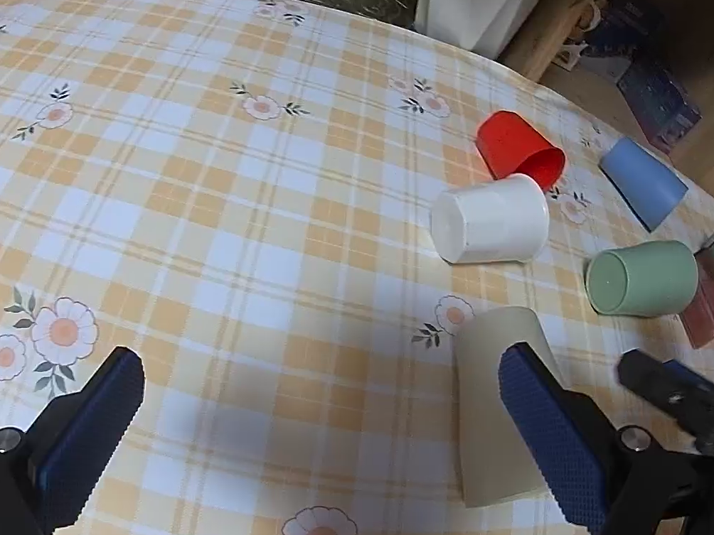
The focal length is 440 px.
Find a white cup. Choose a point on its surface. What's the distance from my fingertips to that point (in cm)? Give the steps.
Where the fingertips would meet: at (317, 336), depth ≈ 13.1 cm
White cup: at (488, 222), depth ≈ 25.9 cm
Forward = object depth - fingertip depth = 25.9 - 13.1 = 12.8 cm
Right of the fingertips ≈ 10.6 cm
Down from the fingertips ≈ -3.4 cm
Distance = sqrt(forward^2 + right^2 + down^2) = sqrt(12.8^2 + 10.6^2 + (-3.4)^2) = 17.0 cm
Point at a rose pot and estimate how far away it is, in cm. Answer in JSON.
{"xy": [472, 4], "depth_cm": 42.6}
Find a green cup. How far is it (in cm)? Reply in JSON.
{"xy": [646, 280], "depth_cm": 26.9}
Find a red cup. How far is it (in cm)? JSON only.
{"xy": [508, 142], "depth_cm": 32.8}
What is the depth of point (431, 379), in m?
0.24
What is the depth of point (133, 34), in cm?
35.2
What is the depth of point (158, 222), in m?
0.25
